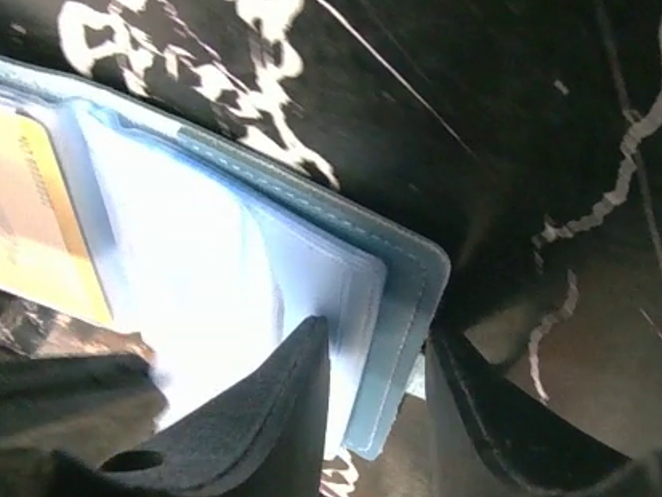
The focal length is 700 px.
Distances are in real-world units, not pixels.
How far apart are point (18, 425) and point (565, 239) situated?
10.5 centimetres

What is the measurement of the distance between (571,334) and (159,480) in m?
0.087

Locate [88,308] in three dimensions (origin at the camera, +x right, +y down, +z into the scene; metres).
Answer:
(-0.070, 0.017, 0.209)

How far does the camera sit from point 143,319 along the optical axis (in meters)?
0.200

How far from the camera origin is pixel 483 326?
0.140 meters

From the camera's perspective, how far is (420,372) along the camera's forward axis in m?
0.161

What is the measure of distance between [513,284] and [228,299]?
2.85 inches

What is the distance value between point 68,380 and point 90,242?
0.041 meters

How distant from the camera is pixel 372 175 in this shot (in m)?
0.122

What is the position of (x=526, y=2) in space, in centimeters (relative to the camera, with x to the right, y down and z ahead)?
(2.4, -3.0, 8.4)

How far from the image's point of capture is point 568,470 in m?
0.069

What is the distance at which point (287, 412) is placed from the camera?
9.1 cm

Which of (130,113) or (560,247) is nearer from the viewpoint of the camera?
(560,247)

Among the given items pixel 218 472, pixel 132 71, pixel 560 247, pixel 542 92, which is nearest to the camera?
pixel 218 472

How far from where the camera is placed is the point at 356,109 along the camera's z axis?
0.367 feet

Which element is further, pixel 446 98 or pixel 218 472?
pixel 446 98

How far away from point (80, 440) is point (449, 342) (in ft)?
0.265

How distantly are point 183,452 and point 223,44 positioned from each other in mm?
68

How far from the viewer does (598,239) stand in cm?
10.7

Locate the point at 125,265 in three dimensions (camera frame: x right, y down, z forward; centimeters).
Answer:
(-5.2, 0.4, 18.1)

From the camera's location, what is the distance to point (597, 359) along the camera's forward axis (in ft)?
0.427

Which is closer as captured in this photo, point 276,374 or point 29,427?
point 276,374

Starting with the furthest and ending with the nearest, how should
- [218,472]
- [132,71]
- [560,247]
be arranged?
[132,71] > [560,247] > [218,472]
